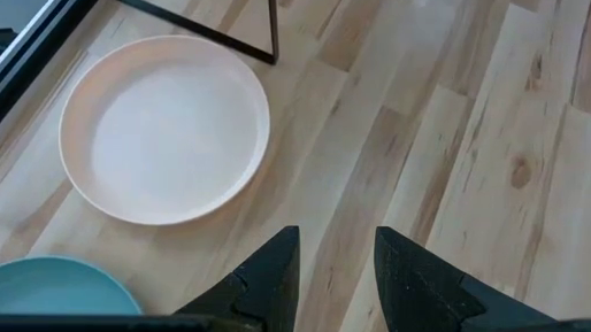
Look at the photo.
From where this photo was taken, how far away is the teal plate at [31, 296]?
approximately 30.7 cm
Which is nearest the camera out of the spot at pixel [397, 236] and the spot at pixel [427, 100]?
the spot at pixel [397, 236]
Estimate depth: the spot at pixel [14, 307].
approximately 30.4 cm
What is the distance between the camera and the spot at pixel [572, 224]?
approximately 34.4 cm
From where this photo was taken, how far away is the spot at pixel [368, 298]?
approximately 31.7 cm
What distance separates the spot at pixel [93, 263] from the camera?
approximately 32.0 cm
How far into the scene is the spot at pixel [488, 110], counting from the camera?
approximately 38.2 cm
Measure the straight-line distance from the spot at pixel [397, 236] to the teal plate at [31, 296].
approximately 33.3 cm
